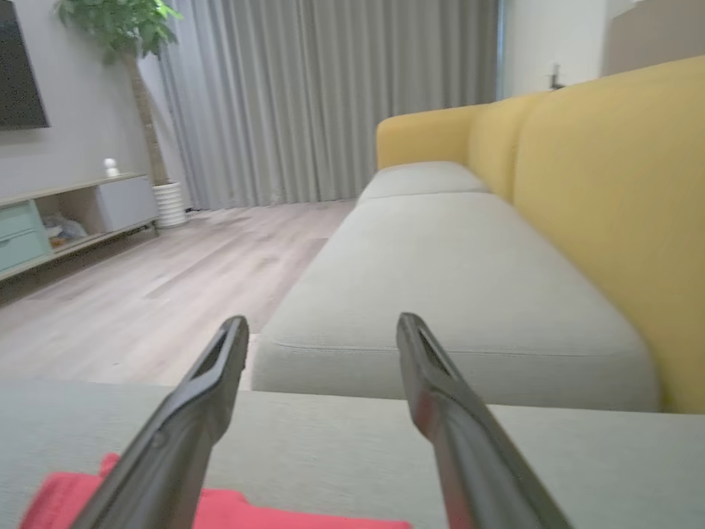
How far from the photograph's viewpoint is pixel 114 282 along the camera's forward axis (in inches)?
75.08

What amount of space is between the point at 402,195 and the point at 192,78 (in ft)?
9.712

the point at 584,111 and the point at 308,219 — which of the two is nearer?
the point at 584,111

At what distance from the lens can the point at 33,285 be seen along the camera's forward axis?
198.2cm

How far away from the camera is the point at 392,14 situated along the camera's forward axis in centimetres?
312.7

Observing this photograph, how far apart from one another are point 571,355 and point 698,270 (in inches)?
7.17

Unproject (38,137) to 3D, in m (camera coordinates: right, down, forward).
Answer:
(-1.998, -0.821, 2.250)

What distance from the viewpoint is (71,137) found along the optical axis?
2.496 meters

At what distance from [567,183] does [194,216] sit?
329.2cm

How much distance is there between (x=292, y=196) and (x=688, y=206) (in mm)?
3405

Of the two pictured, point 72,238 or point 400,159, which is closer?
point 72,238

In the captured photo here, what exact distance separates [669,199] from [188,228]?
3.101 meters

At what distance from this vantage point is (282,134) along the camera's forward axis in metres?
3.533

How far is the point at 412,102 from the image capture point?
331.0cm

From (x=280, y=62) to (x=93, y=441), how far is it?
11.806 ft

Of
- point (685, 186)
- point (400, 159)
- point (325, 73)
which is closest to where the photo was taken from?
point (685, 186)

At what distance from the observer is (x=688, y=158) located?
51.5cm

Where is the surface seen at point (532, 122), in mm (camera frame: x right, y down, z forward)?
(547, -430, 1234)

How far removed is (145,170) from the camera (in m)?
3.160

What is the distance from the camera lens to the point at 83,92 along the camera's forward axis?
2623mm

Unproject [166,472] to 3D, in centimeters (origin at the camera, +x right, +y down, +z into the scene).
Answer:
(-3.3, 3.7, 6.0)

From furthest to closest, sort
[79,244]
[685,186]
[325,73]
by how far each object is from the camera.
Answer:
[325,73], [79,244], [685,186]

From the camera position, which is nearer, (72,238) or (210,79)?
(72,238)
